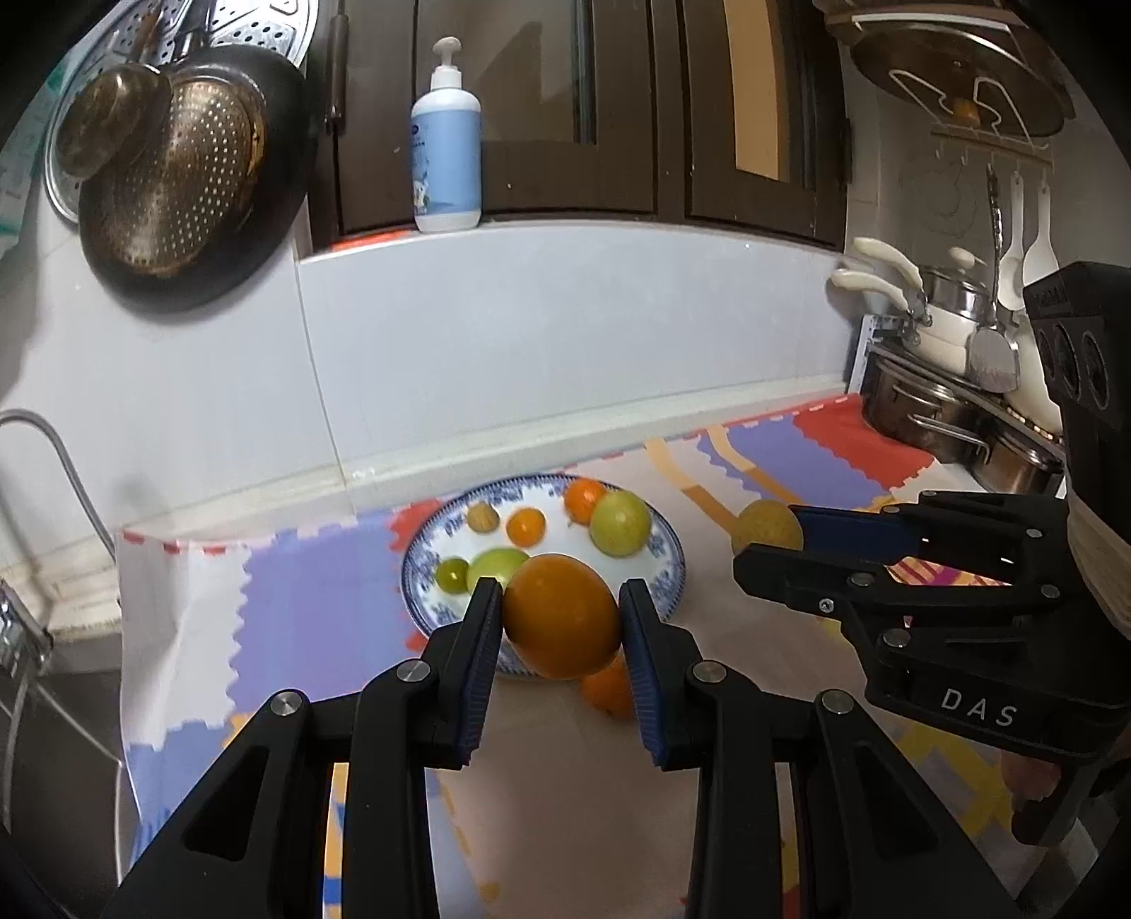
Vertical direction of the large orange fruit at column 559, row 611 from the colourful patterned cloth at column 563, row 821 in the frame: up
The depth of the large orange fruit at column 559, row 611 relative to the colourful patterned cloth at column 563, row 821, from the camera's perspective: closer.
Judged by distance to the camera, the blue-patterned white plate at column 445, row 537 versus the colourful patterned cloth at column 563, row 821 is farther.
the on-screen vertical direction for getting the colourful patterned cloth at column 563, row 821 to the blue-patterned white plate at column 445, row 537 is up
